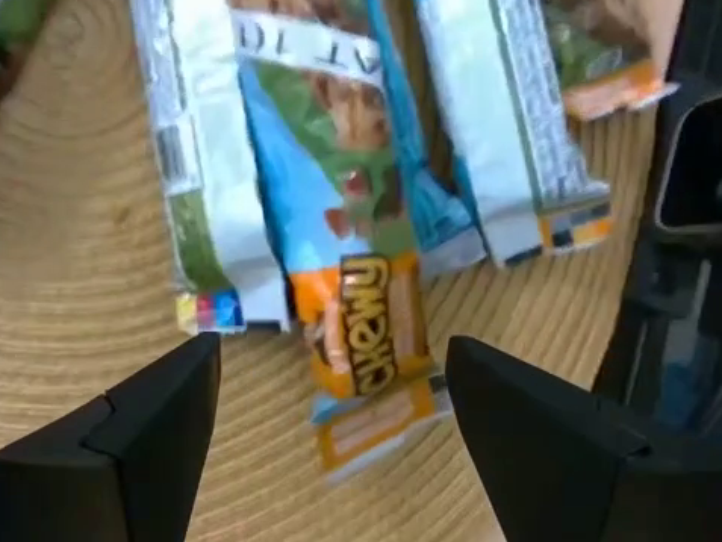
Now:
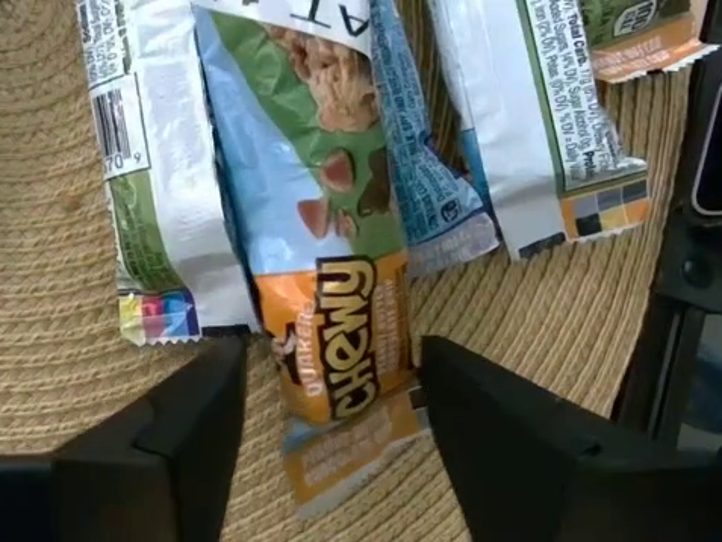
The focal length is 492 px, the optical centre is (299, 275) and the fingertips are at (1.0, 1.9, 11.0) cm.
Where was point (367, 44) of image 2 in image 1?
[378, 80]
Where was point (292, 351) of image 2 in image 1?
[322, 337]
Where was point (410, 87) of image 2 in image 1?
[410, 120]
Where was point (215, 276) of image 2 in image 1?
[257, 276]
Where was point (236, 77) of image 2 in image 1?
[273, 111]
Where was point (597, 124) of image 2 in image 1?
[567, 155]
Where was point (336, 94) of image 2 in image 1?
[353, 121]
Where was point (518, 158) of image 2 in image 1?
[501, 181]
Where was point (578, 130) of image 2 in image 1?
[552, 159]
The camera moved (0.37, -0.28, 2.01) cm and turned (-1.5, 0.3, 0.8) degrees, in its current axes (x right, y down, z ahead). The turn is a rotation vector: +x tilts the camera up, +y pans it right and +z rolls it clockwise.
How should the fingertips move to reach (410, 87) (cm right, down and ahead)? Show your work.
Same point in image 1: (410, 120)
Lens distortion: small, but the parallax is too slight for a reliable depth
Depth ≈ 11.0 cm
Right of the camera = (x − centre x) × depth ÷ focal length = (410 − 299) × 11.0 ÷ 492 = 2.5 cm
Down from the camera = (y − centre y) × depth ÷ focal length = (87 − 275) × 11.0 ÷ 492 = -4.2 cm
From the fingertips = (right, down, depth) − fingertips = (2.5, -4.2, 11.0) − (1.0, 1.9, 11.0) = (1.5, -6.1, 0.0) cm
Would closing now pinch that exact spot? no
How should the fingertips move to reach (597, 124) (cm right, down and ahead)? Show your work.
Same point in image 1: (567, 155)
Lens distortion: small
With the camera's turn undone = (567, 155) rotated by (1.5, -0.3, -0.8) degrees = (564, 138)
Disparity in x = 564 − 597 = -33 px
Pixels from centre = 564 − 299 = 265 px
Depth = (focal length × move right − pixels from centre × move ahead) ÷ disparity = (492 × 0.37 − 265 × 2.01) ÷ (-33) = (182.04 − 532.65) ÷ (-33) = -350.61 ÷ (-33) = 10.6 cm
Right of the camera = (x − centre x) × depth ÷ focal length = (597 − 299) × 10.6 ÷ 492 = 6.4 cm
Down from the camera = (y − centre y) × depth ÷ focal length = (124 − 275) × 10.6 ÷ 492 = -3.3 cm
From the fingertips = (right, down, depth) − fingertips = (6.4, -3.3, 10.6) − (1.0, 1.9, 11.0) = (5.4, -5.2, -0.4) cm
Would closing now pinch that exact spot? no
